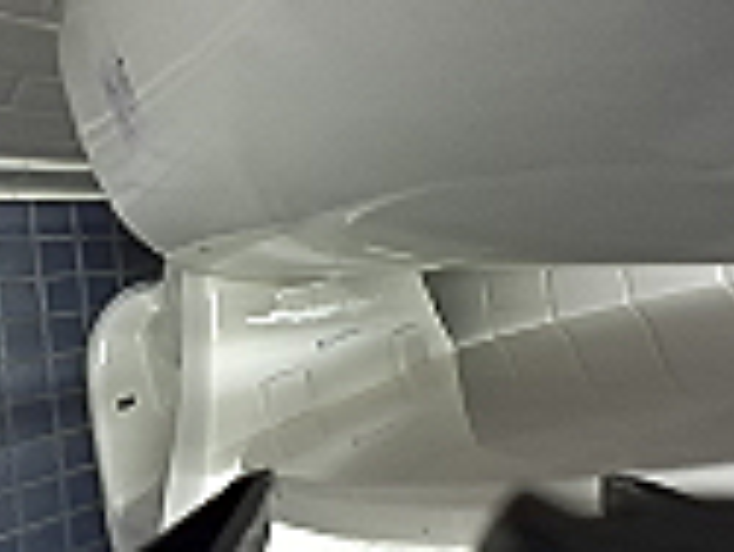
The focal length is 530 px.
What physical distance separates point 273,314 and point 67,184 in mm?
457

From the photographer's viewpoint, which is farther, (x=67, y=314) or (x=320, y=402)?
(x=67, y=314)

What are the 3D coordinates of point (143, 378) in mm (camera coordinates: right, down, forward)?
(-314, 145, 723)

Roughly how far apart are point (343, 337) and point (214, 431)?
0.140 metres

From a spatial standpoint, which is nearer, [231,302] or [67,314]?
[231,302]

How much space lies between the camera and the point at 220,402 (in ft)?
1.263

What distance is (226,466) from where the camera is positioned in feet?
1.250

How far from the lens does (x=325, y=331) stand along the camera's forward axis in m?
0.455

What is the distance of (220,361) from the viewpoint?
392 millimetres

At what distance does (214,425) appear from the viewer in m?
0.379

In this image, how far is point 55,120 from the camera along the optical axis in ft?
1.727

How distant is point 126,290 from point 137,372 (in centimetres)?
12.0

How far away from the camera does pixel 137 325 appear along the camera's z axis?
28.71 inches

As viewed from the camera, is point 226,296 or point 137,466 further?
point 137,466

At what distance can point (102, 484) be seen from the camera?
0.676 metres

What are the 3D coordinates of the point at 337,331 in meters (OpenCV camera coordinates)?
(-0.026, 0.049, 0.463)

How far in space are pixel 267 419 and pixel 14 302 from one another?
1.501 feet

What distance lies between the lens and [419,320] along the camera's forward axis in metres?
0.543

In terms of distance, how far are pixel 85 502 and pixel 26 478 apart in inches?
3.15

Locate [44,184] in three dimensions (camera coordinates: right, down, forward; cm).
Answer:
(-42.9, -12.1, 68.1)
